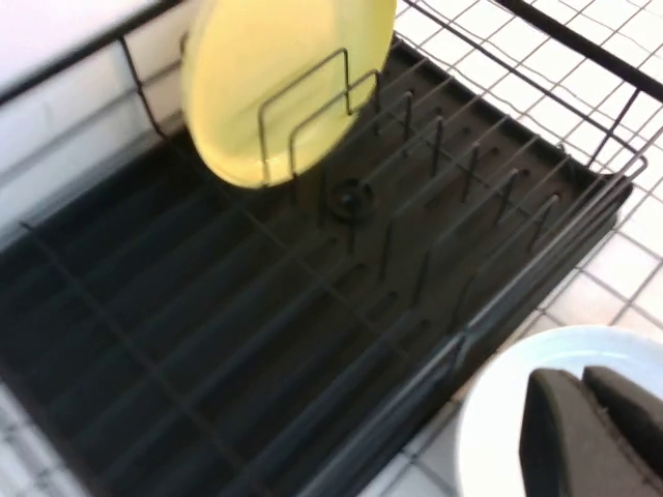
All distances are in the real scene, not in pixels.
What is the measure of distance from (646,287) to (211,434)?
1.017 feet

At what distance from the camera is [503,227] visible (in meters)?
0.451

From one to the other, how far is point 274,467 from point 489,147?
0.286 meters

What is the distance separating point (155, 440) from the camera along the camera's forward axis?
39.0 cm

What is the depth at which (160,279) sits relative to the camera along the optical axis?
445 millimetres

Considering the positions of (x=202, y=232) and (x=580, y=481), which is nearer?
(x=580, y=481)

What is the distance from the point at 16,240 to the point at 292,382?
0.772 feet

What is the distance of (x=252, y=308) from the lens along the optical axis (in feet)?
1.411

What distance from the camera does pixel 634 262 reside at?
0.452 meters

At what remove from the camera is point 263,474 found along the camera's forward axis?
0.375 metres

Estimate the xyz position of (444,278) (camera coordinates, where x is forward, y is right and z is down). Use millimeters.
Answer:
(431, 76, 16)

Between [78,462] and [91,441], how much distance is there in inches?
0.54

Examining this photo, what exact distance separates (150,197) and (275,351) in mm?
163

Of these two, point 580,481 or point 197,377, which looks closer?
point 580,481

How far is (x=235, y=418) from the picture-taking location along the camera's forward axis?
39.4 cm

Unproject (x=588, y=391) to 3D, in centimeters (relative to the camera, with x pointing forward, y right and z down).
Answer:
(10.2, 4.1, 2.2)

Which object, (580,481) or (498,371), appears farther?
(498,371)

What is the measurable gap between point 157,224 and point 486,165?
0.251m

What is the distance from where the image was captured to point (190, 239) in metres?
0.460

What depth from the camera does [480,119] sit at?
0.508 metres

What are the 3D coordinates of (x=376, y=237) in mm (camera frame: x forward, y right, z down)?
(448, 30, -12)
